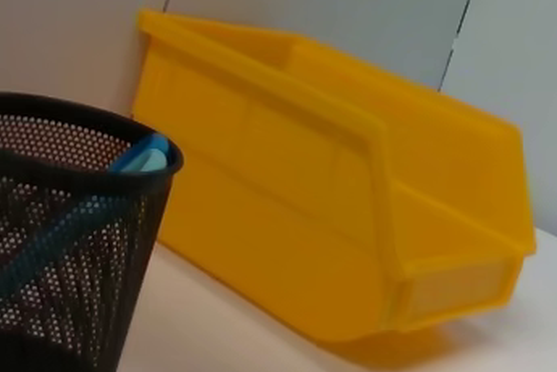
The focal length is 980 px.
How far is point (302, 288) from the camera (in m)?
0.484
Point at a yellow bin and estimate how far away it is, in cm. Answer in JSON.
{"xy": [346, 196], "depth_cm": 46.7}
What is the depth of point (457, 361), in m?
0.522
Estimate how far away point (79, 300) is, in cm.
33.0
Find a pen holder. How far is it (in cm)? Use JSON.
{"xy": [34, 238], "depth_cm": 31.6}
